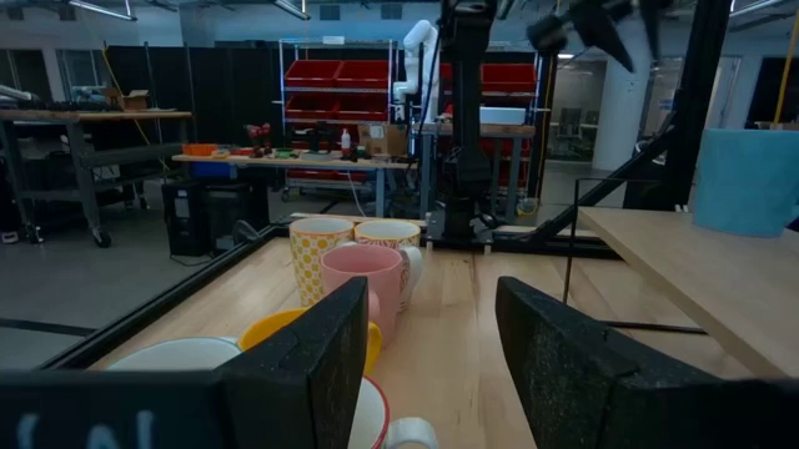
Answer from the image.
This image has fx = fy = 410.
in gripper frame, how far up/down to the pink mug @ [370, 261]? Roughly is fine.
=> down by 15 cm
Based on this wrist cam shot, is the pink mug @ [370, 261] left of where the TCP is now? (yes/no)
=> yes
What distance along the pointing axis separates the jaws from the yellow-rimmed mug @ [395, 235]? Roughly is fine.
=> 39 cm
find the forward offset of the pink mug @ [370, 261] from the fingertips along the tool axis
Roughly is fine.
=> 34 cm
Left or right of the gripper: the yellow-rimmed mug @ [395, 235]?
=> left
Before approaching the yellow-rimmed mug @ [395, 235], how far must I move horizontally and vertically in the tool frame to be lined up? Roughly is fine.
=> left by 2 cm / down by 13 cm
